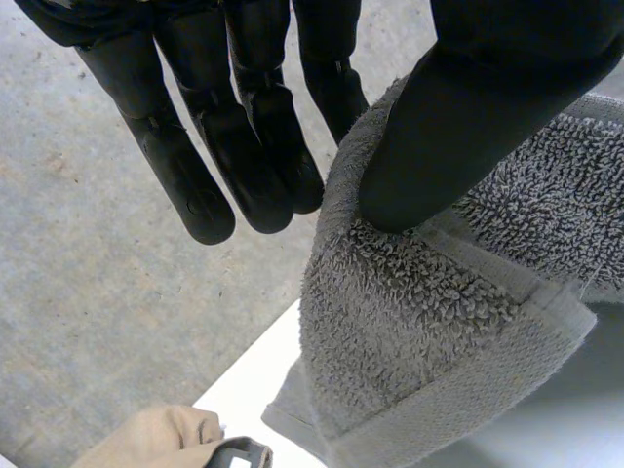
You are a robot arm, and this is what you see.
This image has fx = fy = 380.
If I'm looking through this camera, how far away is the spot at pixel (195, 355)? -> ~62.0 cm
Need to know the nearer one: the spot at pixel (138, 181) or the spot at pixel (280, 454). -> the spot at pixel (280, 454)
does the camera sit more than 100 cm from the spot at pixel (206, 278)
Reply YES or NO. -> NO
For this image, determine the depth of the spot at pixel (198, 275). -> ~62.4 cm
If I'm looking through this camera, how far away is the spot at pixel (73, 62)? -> ~57.1 cm
